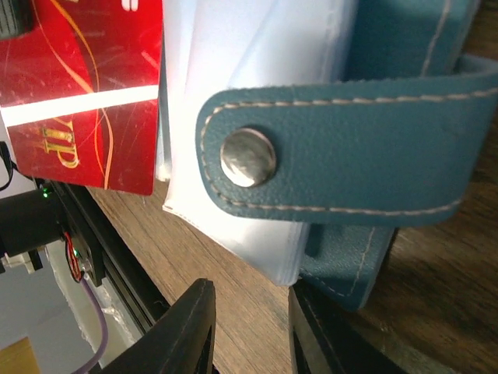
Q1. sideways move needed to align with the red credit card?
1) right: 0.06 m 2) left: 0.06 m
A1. 2

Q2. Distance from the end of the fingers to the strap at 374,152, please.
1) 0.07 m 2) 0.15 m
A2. 1

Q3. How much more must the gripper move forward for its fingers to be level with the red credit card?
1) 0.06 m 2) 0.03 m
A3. 2

